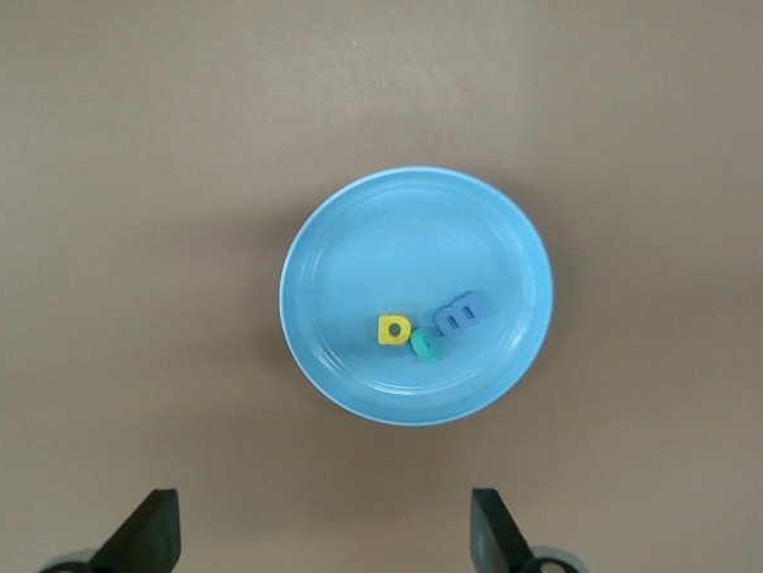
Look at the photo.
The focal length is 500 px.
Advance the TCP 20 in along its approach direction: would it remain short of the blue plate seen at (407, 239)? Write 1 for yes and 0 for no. 0
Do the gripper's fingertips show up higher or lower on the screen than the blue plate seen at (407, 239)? lower
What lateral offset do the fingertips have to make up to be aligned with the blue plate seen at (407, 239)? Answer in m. right: 0.05 m
